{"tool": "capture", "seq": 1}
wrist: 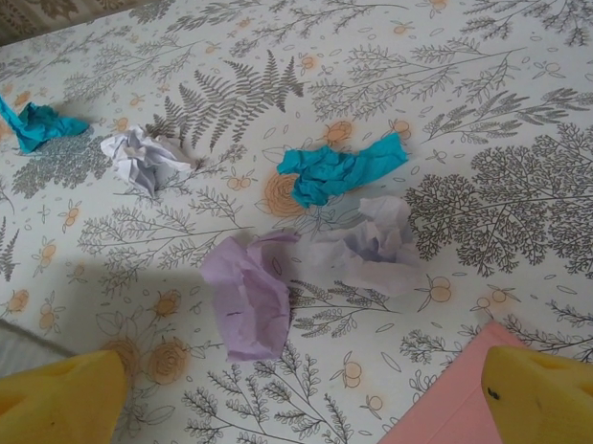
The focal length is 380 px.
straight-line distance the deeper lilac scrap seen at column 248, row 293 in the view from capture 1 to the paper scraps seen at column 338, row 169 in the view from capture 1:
9 cm
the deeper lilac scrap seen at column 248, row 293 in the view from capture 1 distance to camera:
22 cm
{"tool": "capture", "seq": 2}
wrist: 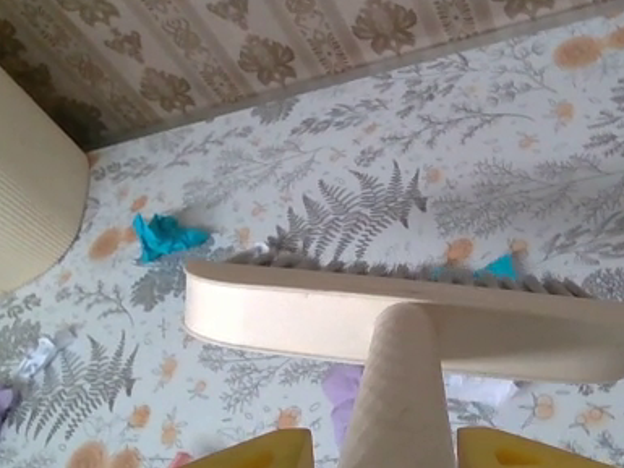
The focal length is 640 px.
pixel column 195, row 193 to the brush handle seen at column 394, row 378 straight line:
56 cm
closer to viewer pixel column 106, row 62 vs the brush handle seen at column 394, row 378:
The brush handle seen at column 394, row 378
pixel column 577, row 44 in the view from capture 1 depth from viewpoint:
25 cm
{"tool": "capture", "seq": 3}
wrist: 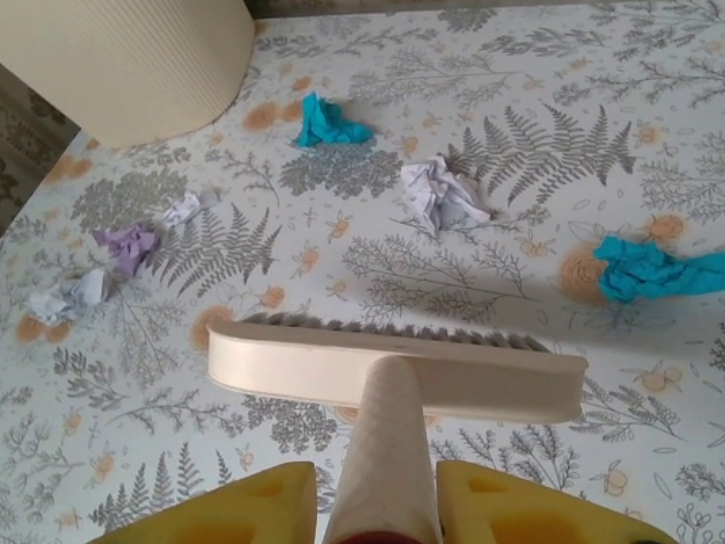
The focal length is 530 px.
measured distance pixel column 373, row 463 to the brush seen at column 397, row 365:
9 cm
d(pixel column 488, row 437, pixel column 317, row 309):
16 cm
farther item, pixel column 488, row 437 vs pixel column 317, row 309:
Pixel column 317, row 309
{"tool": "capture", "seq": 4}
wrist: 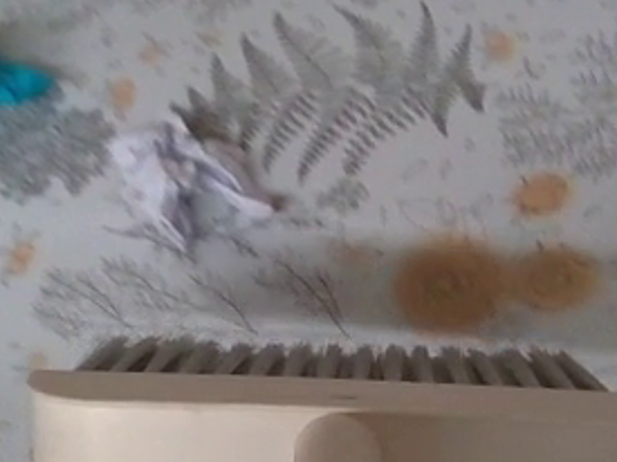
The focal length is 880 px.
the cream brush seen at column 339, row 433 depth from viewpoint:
18 cm
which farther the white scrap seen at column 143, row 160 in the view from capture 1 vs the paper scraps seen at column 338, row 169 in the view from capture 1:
The white scrap
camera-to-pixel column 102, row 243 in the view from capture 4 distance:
40 cm
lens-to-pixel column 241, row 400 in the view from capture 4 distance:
20 cm
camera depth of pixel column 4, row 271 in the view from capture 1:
32 cm
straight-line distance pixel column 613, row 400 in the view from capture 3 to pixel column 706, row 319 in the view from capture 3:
7 cm
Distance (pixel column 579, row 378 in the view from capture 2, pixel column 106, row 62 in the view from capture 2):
68 cm
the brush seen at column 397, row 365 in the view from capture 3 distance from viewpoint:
19 cm
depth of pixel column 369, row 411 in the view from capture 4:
19 cm
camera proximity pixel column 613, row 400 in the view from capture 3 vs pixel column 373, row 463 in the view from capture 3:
Pixel column 373, row 463 in the view from capture 3
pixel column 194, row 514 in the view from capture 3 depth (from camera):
7 cm
